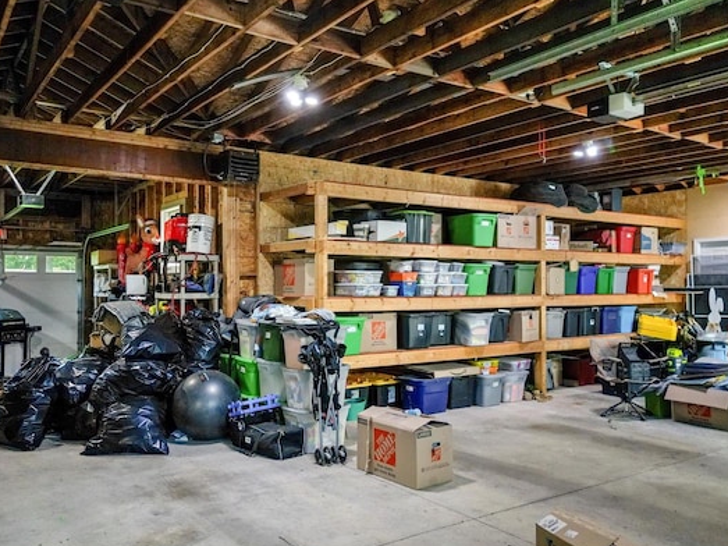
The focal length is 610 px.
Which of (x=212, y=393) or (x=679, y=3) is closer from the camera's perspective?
(x=679, y=3)

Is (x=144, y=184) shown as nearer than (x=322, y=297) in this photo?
No

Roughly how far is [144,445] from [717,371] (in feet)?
18.0

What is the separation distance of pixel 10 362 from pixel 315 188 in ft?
21.4

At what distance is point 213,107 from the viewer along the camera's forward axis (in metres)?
6.02

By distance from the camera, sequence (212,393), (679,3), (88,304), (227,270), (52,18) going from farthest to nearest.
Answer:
1. (88,304)
2. (227,270)
3. (212,393)
4. (52,18)
5. (679,3)

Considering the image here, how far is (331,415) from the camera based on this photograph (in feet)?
15.7

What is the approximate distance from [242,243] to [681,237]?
727cm

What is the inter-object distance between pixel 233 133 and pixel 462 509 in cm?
438

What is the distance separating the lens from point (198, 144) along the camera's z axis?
651cm

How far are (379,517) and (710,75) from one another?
3686 millimetres

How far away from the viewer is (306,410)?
508 cm

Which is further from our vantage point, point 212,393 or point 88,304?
point 88,304

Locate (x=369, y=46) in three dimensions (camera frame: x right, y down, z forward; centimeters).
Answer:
(3, -152, 408)

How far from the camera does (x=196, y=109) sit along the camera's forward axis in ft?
17.8

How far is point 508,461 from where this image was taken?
4.81 metres

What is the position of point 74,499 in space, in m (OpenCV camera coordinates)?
(-1.85, 1.45, 3.82)

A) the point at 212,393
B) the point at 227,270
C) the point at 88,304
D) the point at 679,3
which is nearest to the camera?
the point at 679,3

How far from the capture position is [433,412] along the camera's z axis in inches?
262

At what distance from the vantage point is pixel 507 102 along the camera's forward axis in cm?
539

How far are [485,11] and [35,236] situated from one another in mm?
9050

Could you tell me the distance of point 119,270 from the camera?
8.50m

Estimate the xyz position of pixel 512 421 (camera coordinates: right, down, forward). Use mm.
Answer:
(1539, 1537, 6345)
